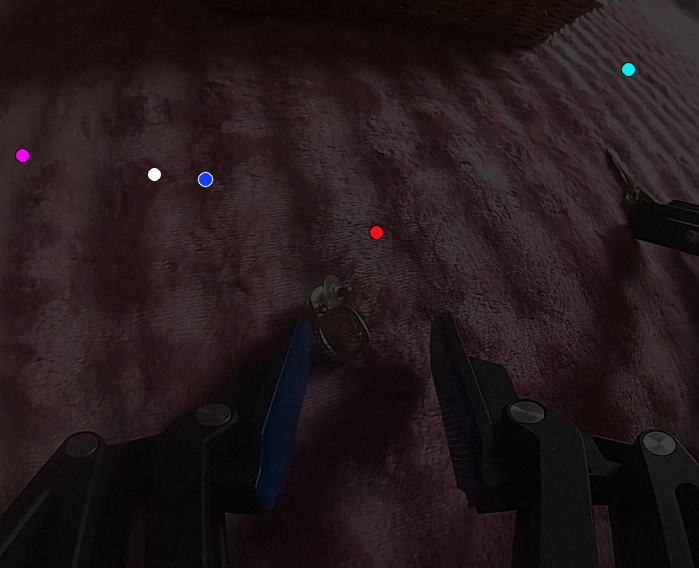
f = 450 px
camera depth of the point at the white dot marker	5.5 inches.
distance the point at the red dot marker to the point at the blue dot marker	2.4 inches.
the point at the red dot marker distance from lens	5.9 inches.
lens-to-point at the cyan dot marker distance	12.4 inches.
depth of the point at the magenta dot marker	5.1 inches.
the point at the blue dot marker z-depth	5.7 inches.
